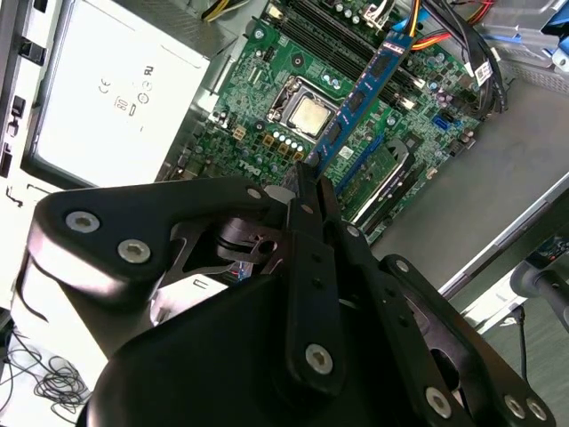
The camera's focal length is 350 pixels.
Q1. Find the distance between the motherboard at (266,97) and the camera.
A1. 35.2 cm.

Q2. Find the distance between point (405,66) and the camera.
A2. 33.4 cm.

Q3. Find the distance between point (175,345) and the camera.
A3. 6.1 cm.

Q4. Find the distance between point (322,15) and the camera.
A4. 30.9 cm.

